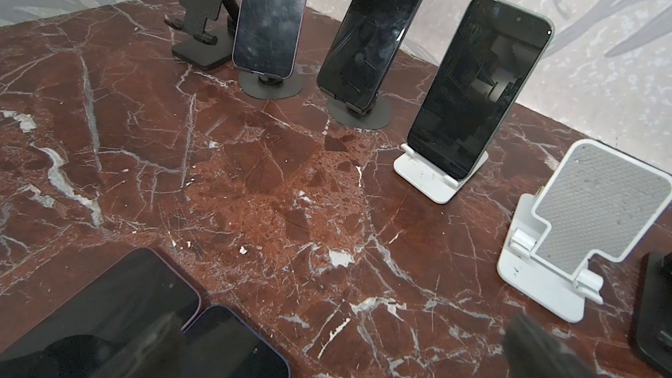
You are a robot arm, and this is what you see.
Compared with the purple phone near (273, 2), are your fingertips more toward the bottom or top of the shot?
The fingertips are closer to the bottom edge than the purple phone near (273, 2).

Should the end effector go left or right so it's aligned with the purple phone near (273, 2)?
Hmm, left.

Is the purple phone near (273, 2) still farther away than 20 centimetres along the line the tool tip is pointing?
yes

